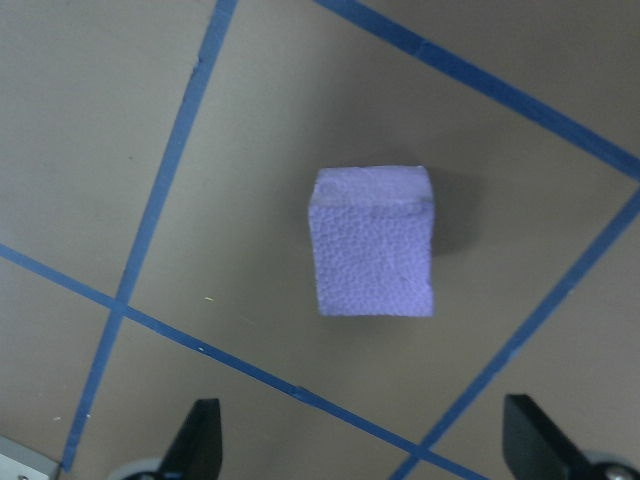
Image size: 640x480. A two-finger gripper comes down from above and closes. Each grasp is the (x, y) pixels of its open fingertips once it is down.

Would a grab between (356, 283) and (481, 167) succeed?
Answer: No

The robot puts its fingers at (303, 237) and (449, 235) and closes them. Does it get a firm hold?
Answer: Yes

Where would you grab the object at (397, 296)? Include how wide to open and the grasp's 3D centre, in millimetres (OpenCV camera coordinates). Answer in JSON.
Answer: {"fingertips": [[302, 237], [450, 235]], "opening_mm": 75, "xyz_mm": [25, -1, 235]}

